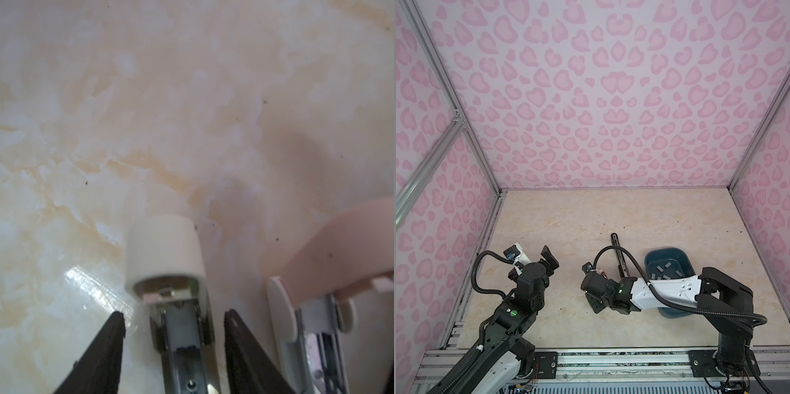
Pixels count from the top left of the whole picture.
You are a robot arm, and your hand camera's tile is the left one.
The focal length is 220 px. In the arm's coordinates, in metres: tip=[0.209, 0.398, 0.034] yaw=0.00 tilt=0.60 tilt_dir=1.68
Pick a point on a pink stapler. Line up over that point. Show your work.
Pink stapler: at (363, 245)
Spot straight below the gripper: (170, 318)
Error right in the image: about 0.051 m
Error up in the image: about 0.034 m
Image right, in the arm's axes = (cos(yaw), sin(yaw)) = (cos(0.00), sin(0.00)) = (1.000, 0.000)
Image up, in the arm's axes = (-sin(yaw), cos(yaw)) = (0.000, 1.000)
Move = error right * image right + error up * image up = 0.051 * (1.000, 0.000) + 0.034 * (0.000, 1.000) = (0.051, 0.034) m
Goal = tip + move = (0.209, 0.398) + (0.051, 0.034) = (0.260, 0.432) m
Distance to move = sqrt(0.051^2 + 0.034^2) = 0.061 m
Lined up before the move (within 0.02 m)? 0.061 >= 0.02, so no
